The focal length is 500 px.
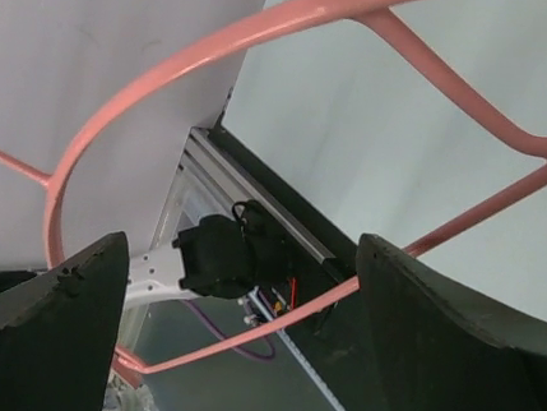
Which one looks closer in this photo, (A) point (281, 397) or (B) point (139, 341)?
(A) point (281, 397)

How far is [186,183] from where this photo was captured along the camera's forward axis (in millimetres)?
855

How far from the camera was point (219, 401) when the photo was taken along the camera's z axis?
0.750 meters

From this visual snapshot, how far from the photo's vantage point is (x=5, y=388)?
74mm

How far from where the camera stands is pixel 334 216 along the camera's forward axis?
1.947 feet

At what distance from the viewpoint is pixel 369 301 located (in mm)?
139

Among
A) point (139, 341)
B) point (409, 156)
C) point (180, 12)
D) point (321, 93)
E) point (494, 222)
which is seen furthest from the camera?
point (139, 341)

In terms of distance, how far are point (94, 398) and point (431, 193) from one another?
0.431 meters

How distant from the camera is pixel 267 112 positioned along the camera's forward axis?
0.697 m

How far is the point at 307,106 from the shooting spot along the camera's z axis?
2.083 feet

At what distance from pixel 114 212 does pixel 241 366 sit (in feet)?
1.155

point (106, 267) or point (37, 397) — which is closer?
point (37, 397)

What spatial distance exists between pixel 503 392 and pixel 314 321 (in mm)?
549

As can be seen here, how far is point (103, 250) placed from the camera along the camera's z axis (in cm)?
12.4

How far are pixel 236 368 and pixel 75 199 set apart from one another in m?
0.374

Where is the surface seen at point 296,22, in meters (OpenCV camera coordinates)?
(0.005, -0.042, 0.114)

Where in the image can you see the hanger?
(254, 22)

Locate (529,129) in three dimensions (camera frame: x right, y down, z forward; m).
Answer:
(0.215, -0.064, 0.426)
